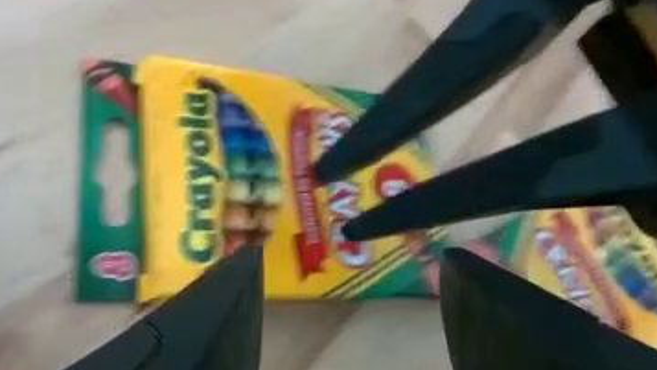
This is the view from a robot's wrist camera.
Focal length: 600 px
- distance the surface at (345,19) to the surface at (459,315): 16 cm
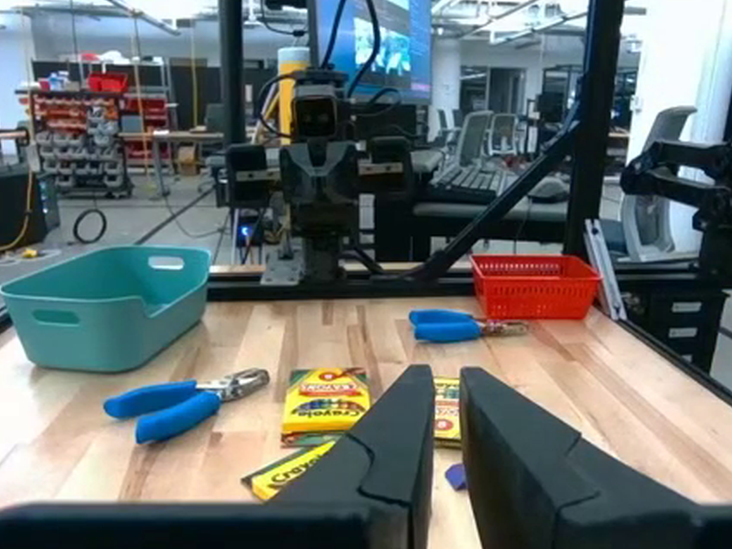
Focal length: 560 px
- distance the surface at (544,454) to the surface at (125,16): 440 cm
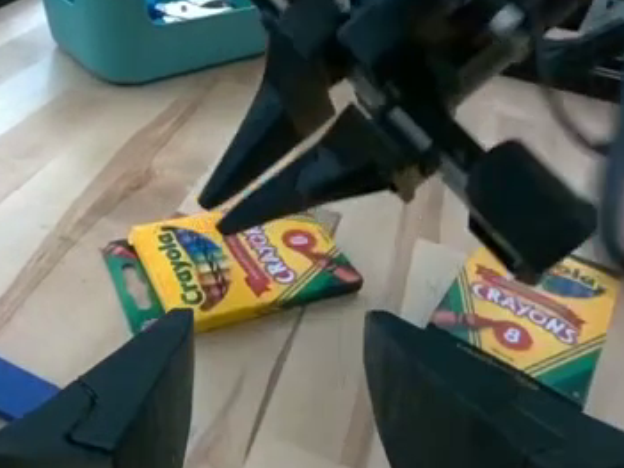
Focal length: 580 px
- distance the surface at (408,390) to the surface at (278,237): 22 cm
